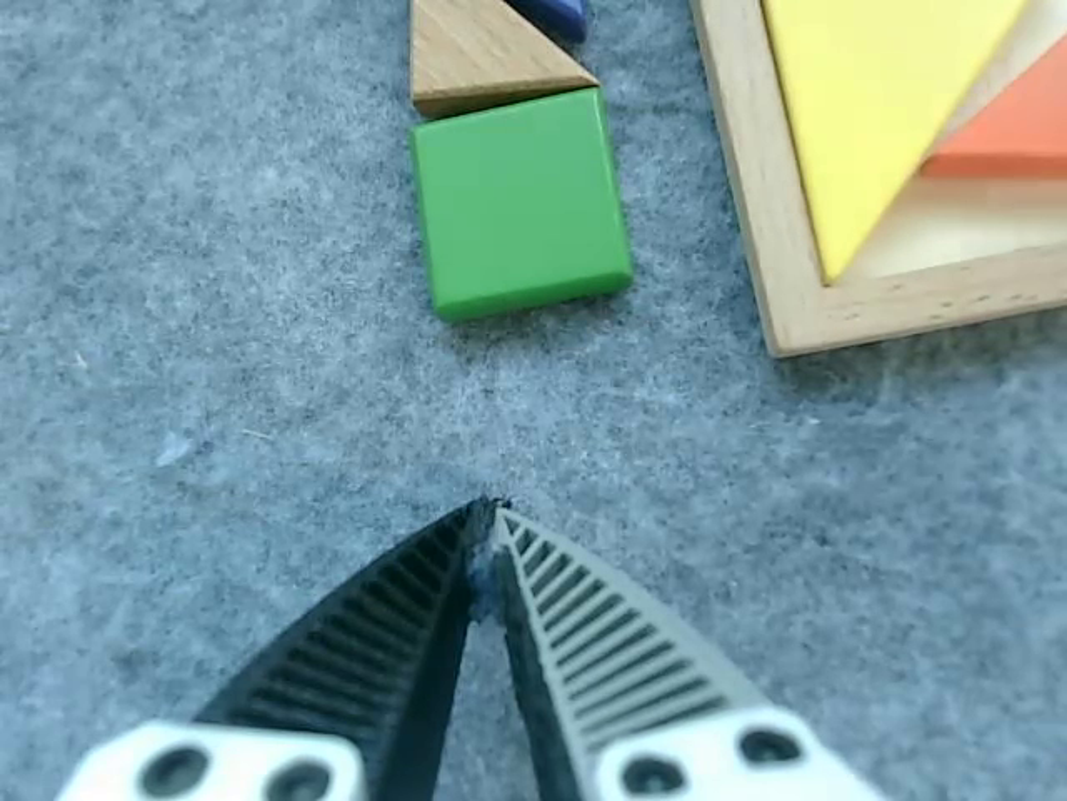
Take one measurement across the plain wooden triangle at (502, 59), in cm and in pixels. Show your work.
True size ≈ 2.9 cm
Edge pixels: (410, 59), (574, 59)
Size in the image = 574 - 410 = 164 px
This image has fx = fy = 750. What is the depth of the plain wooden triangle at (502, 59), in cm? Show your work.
Depth = focal length · true size / size in the image = 750 · 2.9 / 164 = 13.3 cm
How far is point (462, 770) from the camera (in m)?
0.128
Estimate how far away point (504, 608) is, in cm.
11.1
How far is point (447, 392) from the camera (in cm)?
13.6
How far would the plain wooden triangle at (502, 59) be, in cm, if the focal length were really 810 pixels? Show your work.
Depth = focal length · true size / size in the image = 810 · 2.9 / 164 = 14.3 cm
